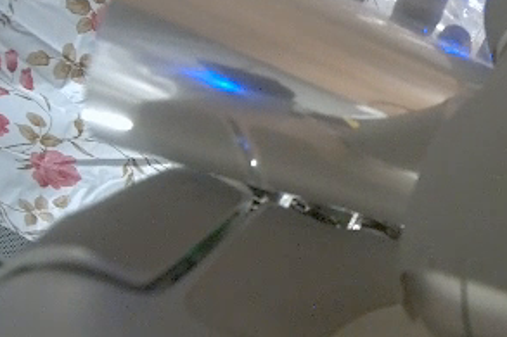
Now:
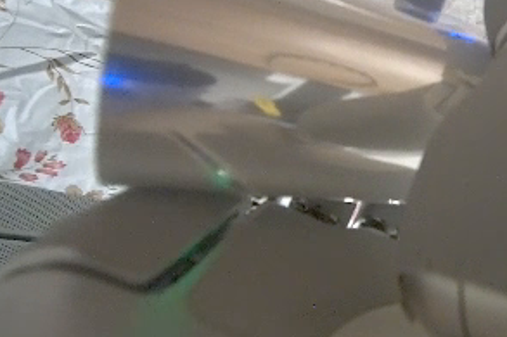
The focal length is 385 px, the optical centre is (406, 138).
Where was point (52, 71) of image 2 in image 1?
[127, 168]
